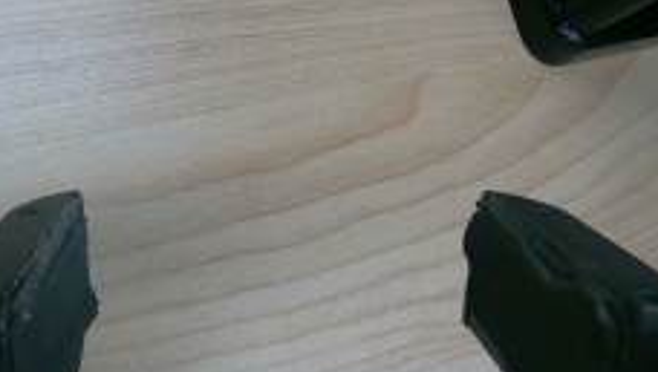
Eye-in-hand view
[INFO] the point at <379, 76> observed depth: 19.8 cm.
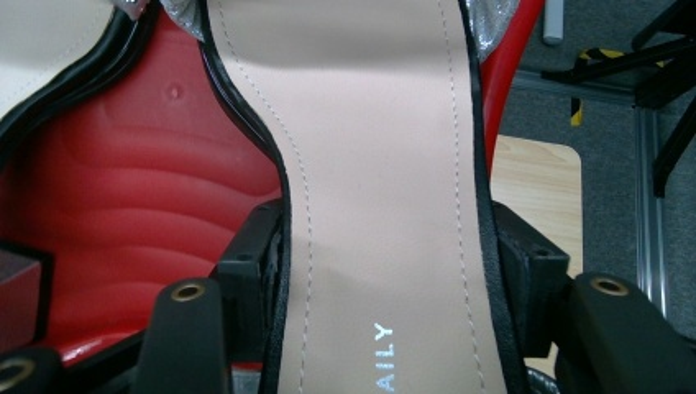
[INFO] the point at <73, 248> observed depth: 16.5 cm.
